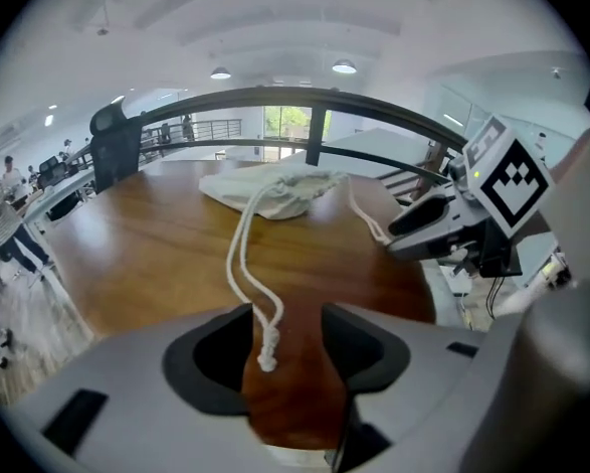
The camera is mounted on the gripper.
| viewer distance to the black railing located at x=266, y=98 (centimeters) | 44.0 |
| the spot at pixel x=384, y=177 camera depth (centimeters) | 186.0 |
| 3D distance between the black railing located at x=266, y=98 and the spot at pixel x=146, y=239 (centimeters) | 60.0 |
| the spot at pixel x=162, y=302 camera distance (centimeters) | 12.0 |
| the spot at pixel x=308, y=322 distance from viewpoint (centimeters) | 12.9 |
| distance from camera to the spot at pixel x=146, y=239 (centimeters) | 18.2 |
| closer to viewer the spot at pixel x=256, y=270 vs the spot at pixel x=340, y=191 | spot at pixel x=256, y=270 |
